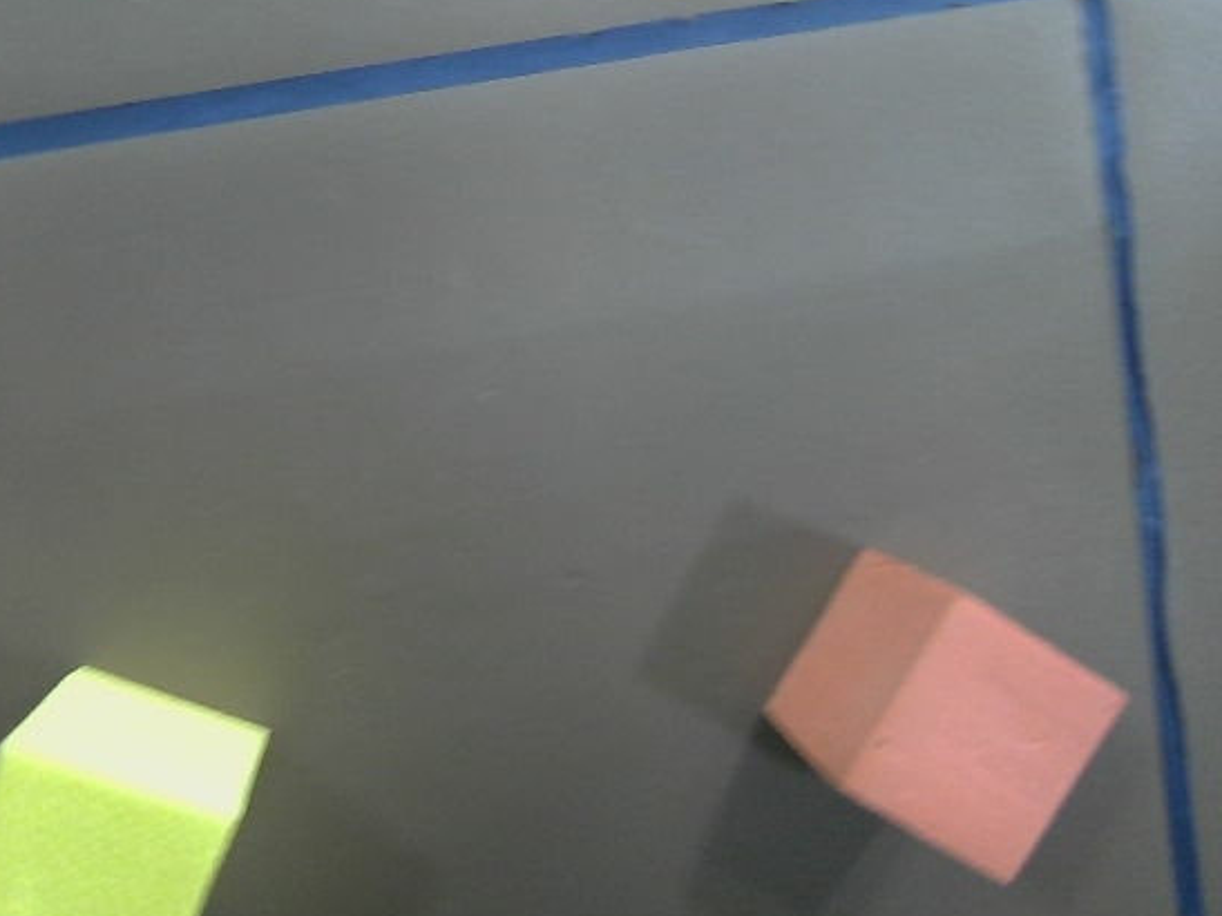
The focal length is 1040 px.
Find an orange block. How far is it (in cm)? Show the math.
Pixel: (932, 709)
Opposite edges: (877, 811), (1000, 614)
Apparent span = √((1000 − 877)² + (811 − 614)²) = 232 px
Physical span ≈ 6.3 cm
Depth = focal length × physical span ÷ apparent span = 1040 × 6.3 ÷ 232 = 28.2 cm
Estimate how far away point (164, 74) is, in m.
0.298
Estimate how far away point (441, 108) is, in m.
0.308
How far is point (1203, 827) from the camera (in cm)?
35.6
